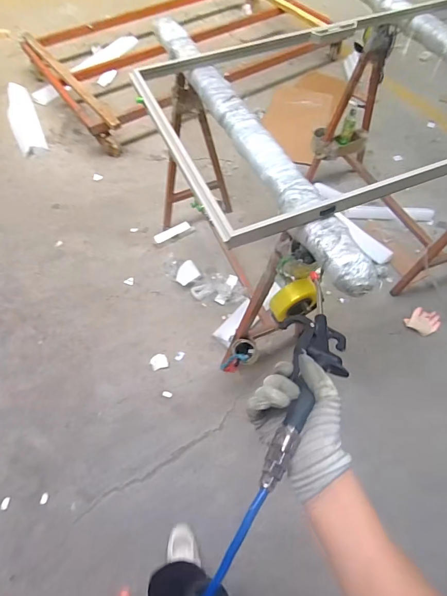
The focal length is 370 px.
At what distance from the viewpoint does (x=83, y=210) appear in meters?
2.013

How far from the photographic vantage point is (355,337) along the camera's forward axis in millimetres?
1732

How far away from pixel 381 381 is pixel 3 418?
1541 millimetres

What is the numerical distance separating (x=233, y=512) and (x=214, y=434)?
260mm

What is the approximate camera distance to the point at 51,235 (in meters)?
1.908

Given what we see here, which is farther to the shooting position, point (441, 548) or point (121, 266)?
point (121, 266)

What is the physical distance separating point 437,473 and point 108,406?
125.5cm

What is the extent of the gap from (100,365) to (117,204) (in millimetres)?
943

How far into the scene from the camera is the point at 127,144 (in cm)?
223.8

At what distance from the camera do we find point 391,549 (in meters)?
0.336

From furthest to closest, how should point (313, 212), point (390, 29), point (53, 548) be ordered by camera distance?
point (390, 29) > point (53, 548) > point (313, 212)

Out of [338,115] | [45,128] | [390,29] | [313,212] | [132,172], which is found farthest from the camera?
[45,128]

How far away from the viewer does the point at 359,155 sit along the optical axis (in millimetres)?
2049

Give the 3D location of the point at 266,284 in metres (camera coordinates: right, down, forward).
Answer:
(0.124, -0.039, 1.063)

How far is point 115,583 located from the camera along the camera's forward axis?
3.803 ft

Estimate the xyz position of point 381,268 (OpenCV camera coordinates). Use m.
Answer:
(0.757, -0.142, 1.757)

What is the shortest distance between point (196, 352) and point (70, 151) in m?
1.605

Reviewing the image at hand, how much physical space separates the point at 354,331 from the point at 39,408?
4.569 ft

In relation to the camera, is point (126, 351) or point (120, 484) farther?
point (126, 351)

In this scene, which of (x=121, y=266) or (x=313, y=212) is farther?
(x=121, y=266)

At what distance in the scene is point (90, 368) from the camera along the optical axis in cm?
153.7

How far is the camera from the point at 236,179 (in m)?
2.113

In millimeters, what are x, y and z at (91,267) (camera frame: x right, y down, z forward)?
(-653, -149, 1824)
